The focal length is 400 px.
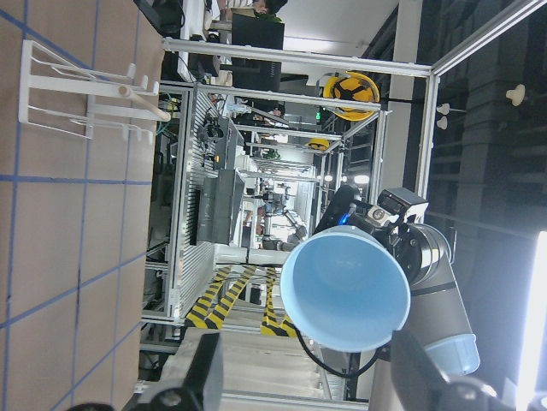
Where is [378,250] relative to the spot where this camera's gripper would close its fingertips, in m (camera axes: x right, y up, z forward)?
(0.075, 0.021, 0.177)

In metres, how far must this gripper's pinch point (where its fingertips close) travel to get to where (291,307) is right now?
0.171

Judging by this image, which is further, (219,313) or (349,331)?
(219,313)

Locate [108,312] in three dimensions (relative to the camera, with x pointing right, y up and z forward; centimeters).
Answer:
(-44.6, -28.0, 105.8)

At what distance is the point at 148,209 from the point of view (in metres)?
1.298

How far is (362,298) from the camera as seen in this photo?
13.39 inches

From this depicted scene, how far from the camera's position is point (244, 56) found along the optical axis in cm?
130.4

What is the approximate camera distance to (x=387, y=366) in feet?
1.963

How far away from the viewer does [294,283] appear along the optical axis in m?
0.343

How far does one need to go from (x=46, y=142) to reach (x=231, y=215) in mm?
1368

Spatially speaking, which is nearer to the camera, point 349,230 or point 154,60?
point 349,230

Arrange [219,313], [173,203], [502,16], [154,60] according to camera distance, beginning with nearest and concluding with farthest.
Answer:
[502,16], [154,60], [173,203], [219,313]

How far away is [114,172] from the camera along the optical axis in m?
1.025

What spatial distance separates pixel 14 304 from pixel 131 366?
697 millimetres

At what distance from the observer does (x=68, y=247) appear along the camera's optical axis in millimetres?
828

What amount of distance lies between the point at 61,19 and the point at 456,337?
819 millimetres

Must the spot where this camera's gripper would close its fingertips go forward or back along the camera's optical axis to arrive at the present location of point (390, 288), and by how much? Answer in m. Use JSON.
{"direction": "forward", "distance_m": 0.154}

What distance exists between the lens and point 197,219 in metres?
2.055

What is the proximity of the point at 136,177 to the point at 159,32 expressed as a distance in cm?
48.3

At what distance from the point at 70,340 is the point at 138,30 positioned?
816mm

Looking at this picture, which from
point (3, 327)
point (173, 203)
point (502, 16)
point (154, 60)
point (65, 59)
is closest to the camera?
point (3, 327)

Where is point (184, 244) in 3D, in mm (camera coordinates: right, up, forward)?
(-434, -176, 1877)

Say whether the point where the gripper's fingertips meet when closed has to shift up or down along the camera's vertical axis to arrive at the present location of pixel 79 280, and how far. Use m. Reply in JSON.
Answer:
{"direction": "down", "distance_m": 0.107}

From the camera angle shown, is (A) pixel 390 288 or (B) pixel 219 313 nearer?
(A) pixel 390 288

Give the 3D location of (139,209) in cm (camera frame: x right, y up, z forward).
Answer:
(-42.1, -0.7, 122.6)

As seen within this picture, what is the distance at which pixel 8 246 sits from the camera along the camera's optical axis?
0.638 metres

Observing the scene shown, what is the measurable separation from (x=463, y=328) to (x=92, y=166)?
807 mm
